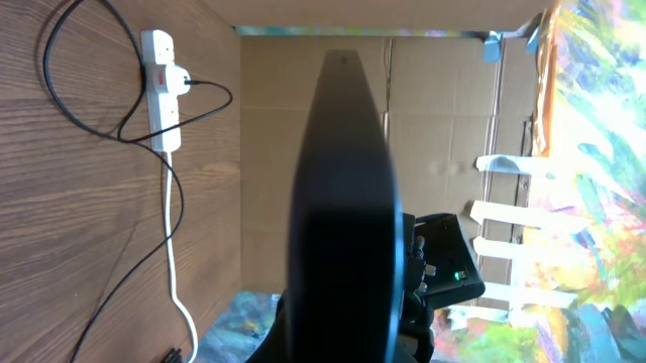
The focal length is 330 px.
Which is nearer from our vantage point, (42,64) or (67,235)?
(42,64)

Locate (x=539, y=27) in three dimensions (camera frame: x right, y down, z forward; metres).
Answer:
(0.591, -0.424, 0.890)

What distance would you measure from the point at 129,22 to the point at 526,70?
37.82 inches

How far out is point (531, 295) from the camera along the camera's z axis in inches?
39.33

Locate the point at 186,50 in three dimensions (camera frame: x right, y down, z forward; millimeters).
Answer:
(-287, -273, 678)

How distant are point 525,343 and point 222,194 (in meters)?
1.04

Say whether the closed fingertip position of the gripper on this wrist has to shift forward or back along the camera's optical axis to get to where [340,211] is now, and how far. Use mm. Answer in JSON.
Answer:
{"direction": "back", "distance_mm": 46}

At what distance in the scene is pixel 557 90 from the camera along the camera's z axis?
90.8 cm

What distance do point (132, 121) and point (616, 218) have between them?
1.25 meters

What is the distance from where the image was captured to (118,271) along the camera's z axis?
1.689 feet

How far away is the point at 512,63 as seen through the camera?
910mm

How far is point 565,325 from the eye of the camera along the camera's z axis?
1.00 meters

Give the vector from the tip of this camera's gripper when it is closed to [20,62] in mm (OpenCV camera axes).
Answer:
(-328, -164, 257)

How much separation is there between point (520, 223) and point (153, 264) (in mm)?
972

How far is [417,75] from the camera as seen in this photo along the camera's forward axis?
0.94 metres

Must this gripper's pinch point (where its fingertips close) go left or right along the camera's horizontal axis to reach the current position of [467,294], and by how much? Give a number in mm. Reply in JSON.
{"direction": "right", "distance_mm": 117}

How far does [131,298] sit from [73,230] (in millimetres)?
180

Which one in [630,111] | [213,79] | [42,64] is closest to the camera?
[42,64]

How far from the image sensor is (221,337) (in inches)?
44.82

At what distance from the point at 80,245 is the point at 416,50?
900mm

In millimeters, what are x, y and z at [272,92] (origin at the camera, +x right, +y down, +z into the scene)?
(-157, -272, 992)

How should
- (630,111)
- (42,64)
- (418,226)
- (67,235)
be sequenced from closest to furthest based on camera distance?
(418,226) < (42,64) < (67,235) < (630,111)

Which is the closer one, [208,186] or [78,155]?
[78,155]

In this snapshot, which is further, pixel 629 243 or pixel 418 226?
pixel 629 243

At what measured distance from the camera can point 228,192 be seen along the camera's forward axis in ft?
3.08

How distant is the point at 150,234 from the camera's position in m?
0.59

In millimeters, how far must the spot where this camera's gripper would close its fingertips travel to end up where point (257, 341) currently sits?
1174
